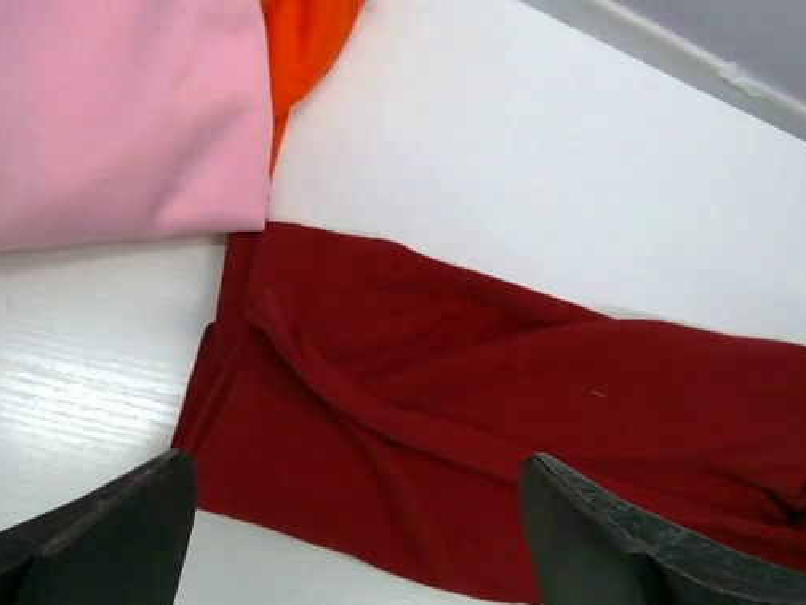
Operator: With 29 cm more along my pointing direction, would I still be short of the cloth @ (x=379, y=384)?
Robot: No.
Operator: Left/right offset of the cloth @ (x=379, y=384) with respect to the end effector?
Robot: Right by 0.5 cm.
